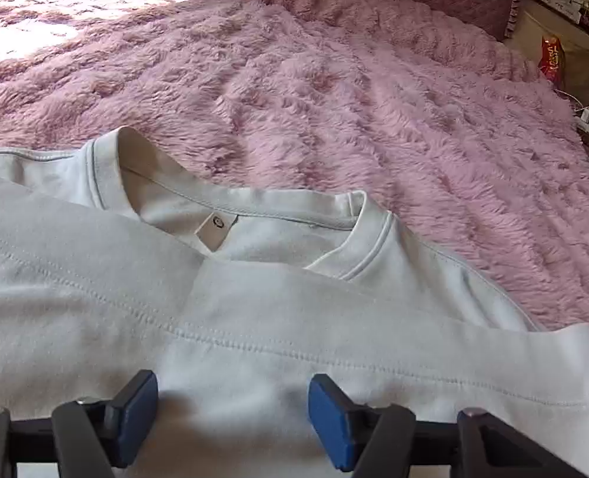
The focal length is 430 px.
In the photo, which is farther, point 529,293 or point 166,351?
point 529,293

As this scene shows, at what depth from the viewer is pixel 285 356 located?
0.192 m

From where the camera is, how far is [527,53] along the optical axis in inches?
61.03

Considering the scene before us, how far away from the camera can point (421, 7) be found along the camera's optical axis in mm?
1441

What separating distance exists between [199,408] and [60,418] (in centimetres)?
8.5

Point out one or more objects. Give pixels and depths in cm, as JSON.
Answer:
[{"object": "collar", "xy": [243, 208], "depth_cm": 27.9}]

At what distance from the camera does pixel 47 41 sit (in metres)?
0.504

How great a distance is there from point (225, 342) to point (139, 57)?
1.441ft

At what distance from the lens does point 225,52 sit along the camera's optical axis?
23.48 inches

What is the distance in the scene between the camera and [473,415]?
96mm

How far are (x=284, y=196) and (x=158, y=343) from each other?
0.492 feet

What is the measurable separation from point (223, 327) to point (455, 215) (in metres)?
0.227

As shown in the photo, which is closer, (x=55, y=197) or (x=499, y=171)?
(x=55, y=197)

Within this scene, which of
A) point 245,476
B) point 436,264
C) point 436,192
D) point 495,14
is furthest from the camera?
point 495,14

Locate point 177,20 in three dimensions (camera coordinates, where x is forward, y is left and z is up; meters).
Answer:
(0.703, 0.195, 0.397)

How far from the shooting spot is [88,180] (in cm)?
25.2

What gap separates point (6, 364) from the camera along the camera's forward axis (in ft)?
0.461

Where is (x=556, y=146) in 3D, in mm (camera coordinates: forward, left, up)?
(764, -533, 194)
